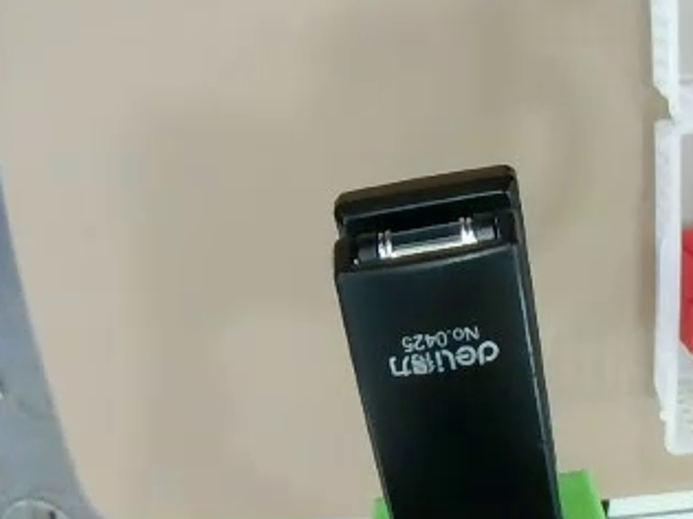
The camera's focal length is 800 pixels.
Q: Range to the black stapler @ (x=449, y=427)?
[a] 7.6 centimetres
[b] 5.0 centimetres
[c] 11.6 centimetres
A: [c]
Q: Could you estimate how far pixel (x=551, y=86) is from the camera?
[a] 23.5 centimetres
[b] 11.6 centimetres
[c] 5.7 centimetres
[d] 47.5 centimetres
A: [d]
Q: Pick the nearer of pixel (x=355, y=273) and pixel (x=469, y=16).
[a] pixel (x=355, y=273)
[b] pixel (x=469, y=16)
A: [a]
